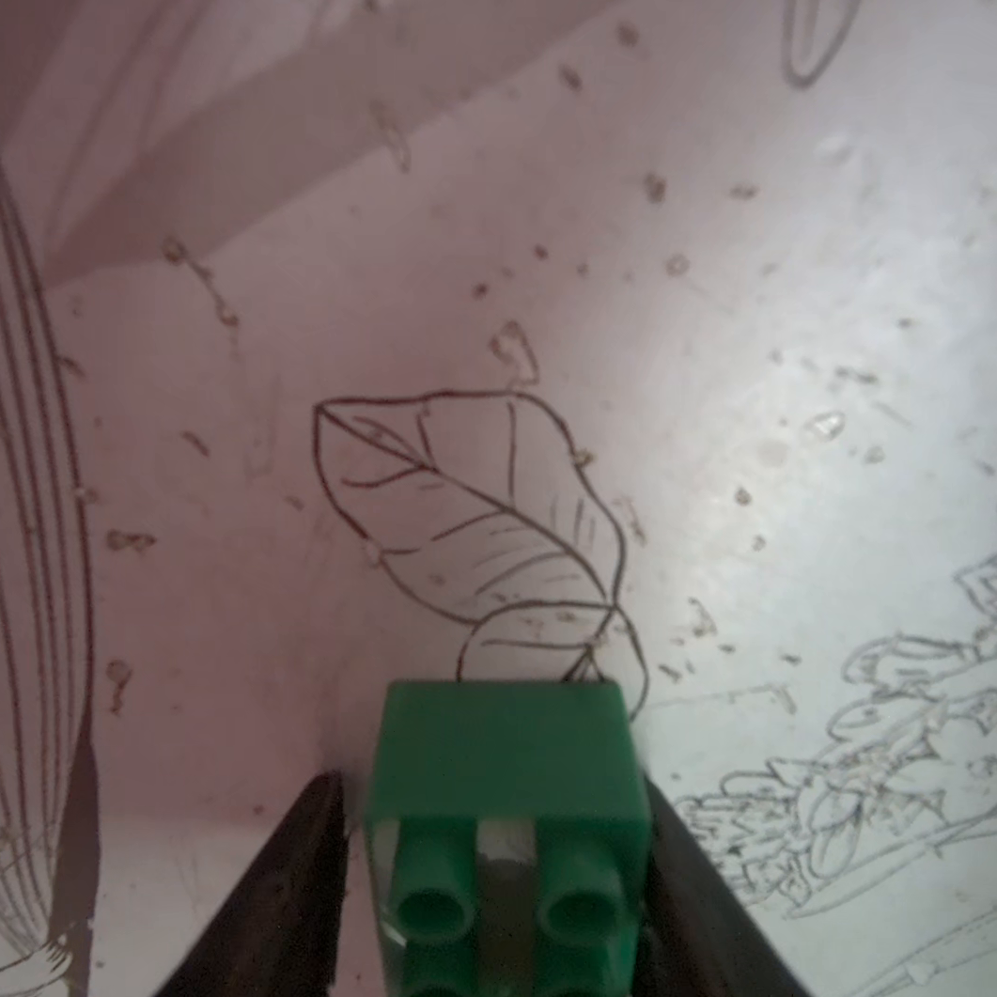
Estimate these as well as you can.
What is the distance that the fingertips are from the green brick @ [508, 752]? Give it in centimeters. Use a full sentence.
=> The green brick @ [508, 752] sits 2.3 cm from the gripper's fingertips.
